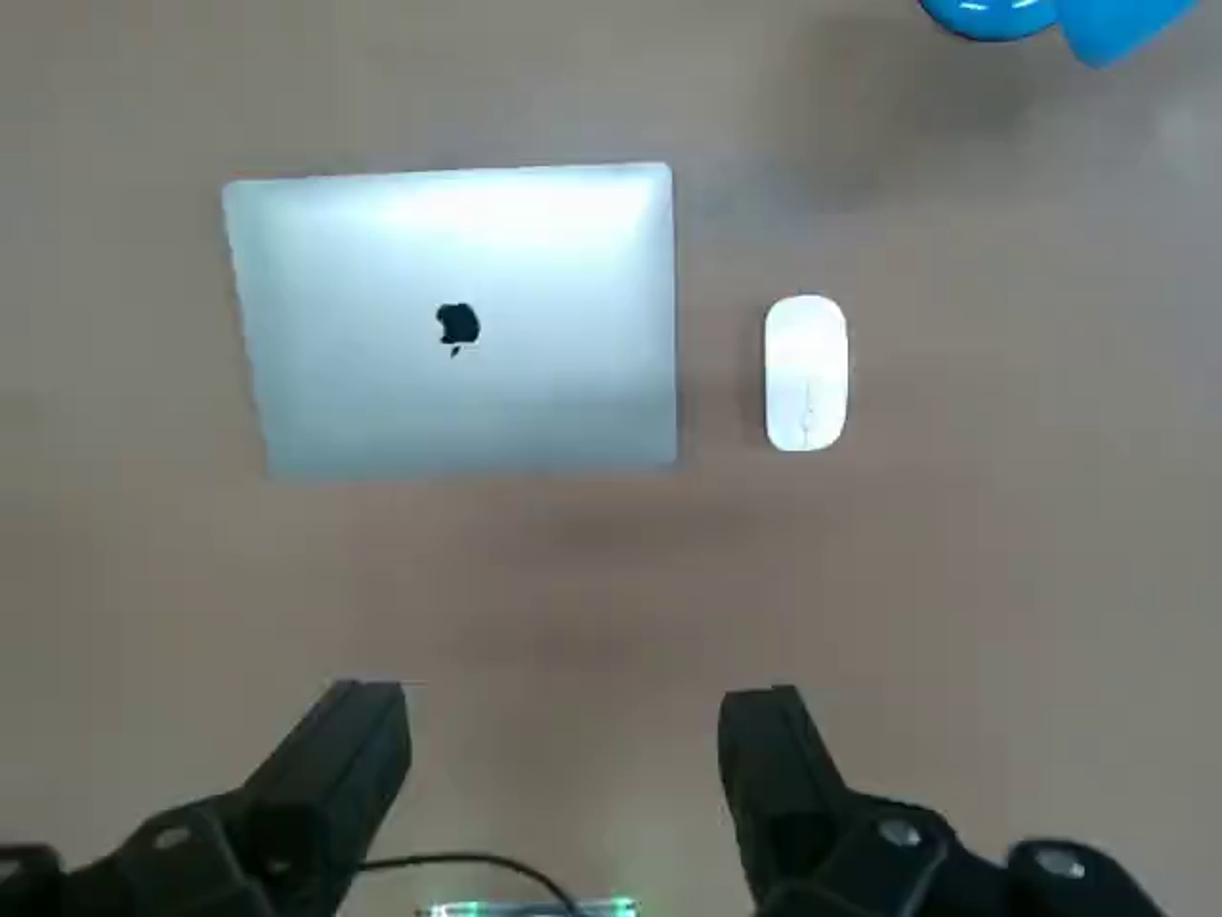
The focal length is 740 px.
A ruler laid along the white mouse would read about 0.112 meters.
Width-wise, the white mouse comes in at 0.061 meters.
The MacBook at pixel (457, 321) lies at a distance from the white mouse at pixel (804, 373) of about 0.249 meters.
